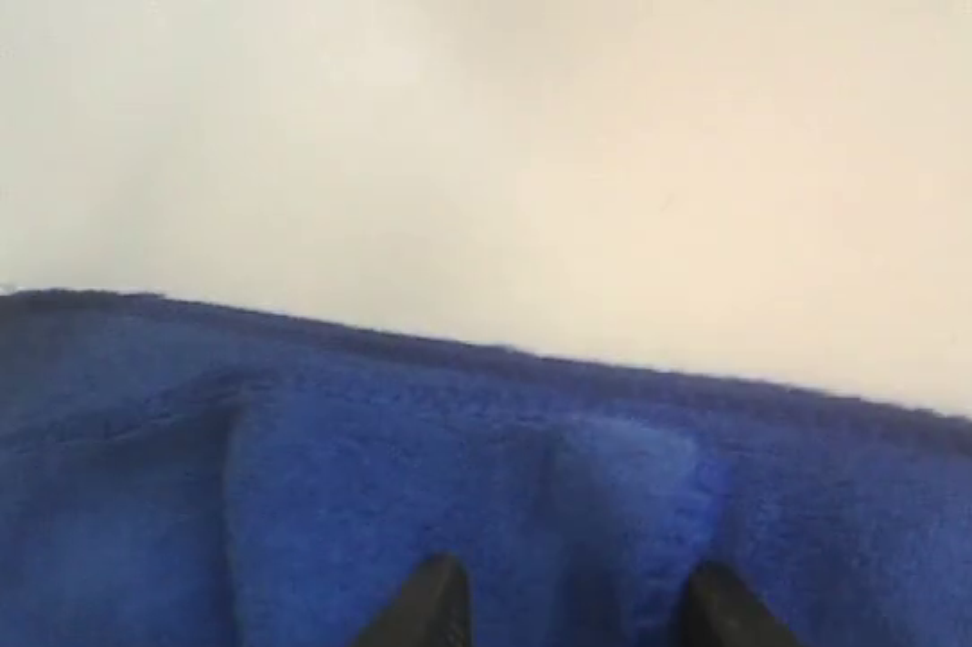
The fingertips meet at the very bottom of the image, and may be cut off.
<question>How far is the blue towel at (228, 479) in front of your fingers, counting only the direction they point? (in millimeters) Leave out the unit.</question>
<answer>33</answer>
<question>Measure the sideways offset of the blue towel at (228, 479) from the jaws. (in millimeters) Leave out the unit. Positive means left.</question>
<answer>56</answer>
